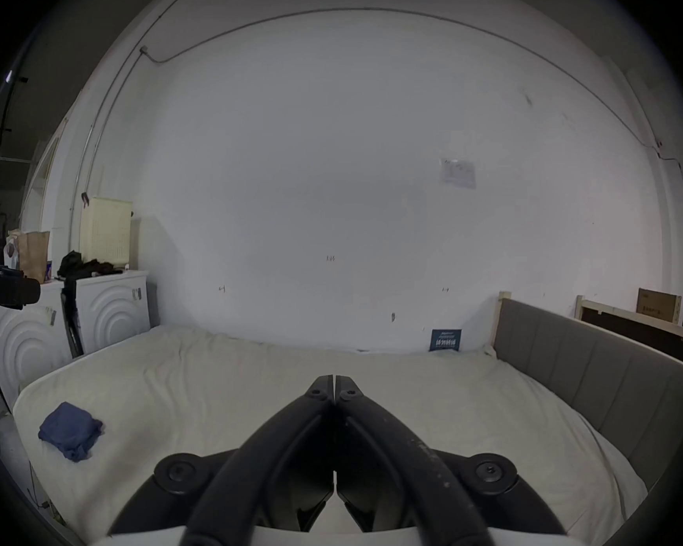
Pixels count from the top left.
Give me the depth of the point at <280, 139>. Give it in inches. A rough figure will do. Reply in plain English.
The point at <280, 139> has a depth from the camera of 44 inches.
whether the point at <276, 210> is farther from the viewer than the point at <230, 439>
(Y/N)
Y
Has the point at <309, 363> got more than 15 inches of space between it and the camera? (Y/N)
Y
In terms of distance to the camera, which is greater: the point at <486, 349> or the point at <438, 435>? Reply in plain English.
Comparing the point at <486, 349> with the point at <438, 435>, the object at greater depth is the point at <486, 349>.
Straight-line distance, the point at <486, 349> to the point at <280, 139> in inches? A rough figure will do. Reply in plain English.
Taking depth into account, the point at <486, 349> and the point at <280, 139> are 64 inches apart.
